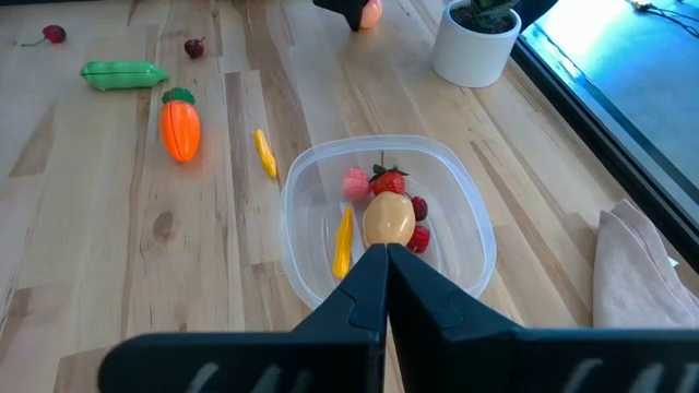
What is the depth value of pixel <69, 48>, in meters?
The estimated depth of pixel <69, 48> from the camera is 0.479 m.
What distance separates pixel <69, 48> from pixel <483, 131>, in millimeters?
The Euclidean distance from pixel <69, 48> to pixel <483, 131> measures 566 mm.
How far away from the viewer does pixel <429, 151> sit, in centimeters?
The range from the camera to pixel <429, 151> is 40.1 cm.
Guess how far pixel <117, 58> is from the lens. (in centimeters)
Pixel <117, 58> lies at roughly 47.3 cm from the camera.
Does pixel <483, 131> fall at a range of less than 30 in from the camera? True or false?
true
